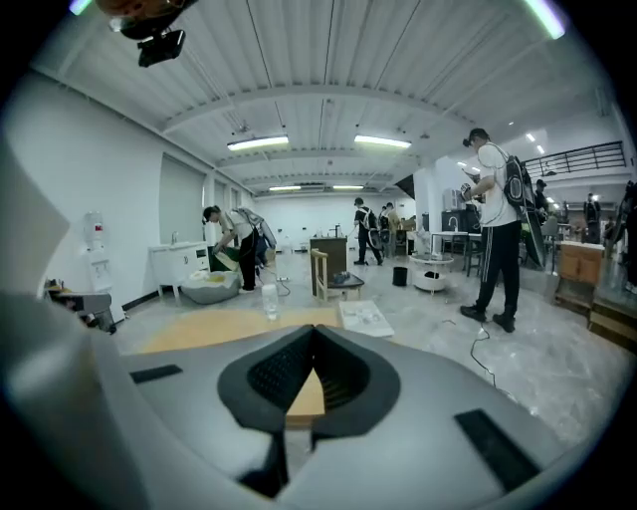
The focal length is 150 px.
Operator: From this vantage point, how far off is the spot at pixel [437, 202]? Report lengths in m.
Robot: Somewhere near 3.127 metres.
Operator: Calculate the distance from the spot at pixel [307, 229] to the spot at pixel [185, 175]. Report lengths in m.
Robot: My estimate is 3.703 metres.
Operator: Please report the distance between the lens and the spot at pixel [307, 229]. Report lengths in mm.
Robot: Looks like 4936 millimetres.
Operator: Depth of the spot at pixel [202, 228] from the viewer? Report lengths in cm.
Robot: The spot at pixel [202, 228] sits about 329.0 centimetres away.
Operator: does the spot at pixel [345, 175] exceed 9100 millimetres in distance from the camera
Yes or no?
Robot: No.
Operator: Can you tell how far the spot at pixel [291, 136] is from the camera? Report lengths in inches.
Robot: The depth is 105.1 inches.
